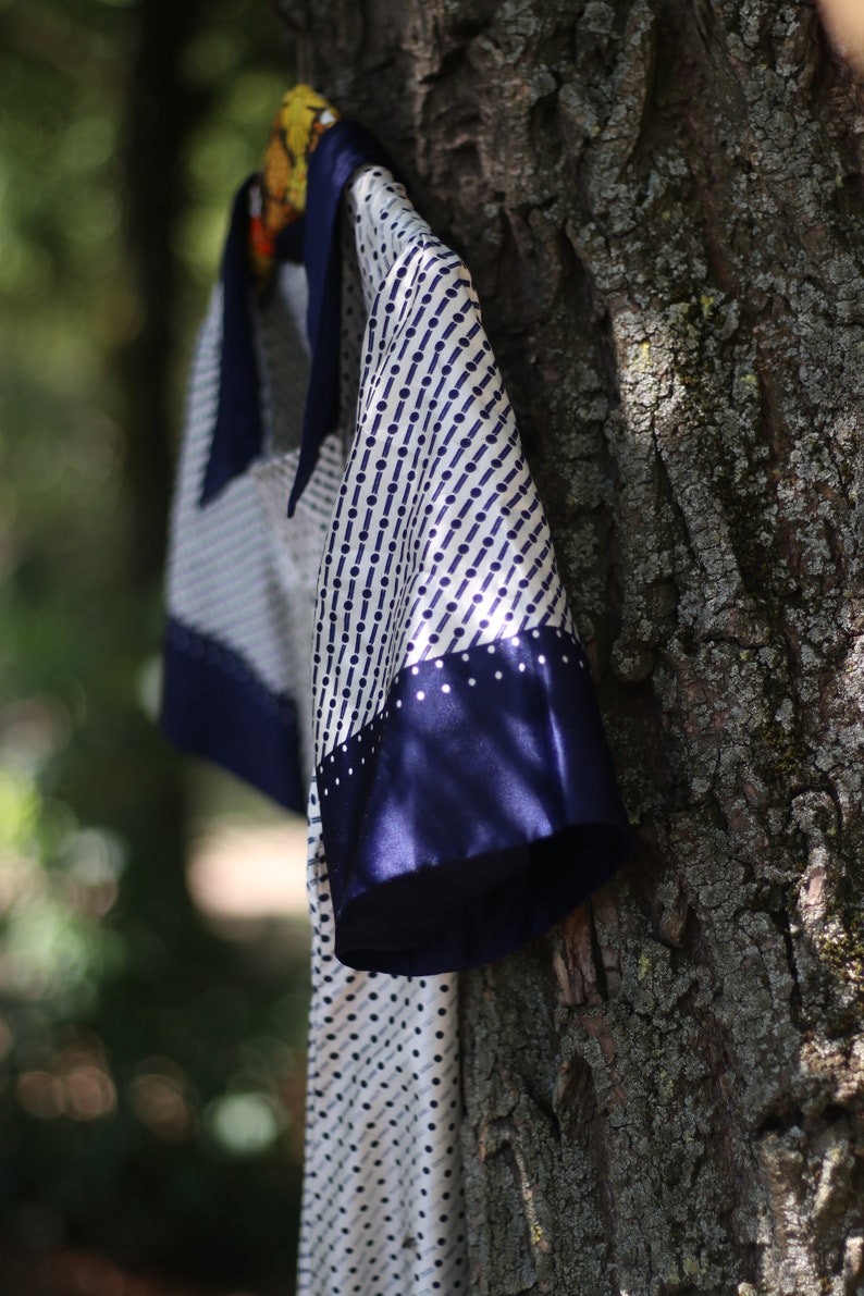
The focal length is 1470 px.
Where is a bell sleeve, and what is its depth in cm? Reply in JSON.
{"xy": [448, 662], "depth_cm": 67.0}
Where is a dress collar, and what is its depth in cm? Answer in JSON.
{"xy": [320, 312], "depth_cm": 76.7}
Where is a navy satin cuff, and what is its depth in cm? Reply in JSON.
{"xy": [470, 807], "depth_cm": 65.9}
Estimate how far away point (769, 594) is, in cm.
71.1
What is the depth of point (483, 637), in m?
0.669
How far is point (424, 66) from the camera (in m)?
0.787
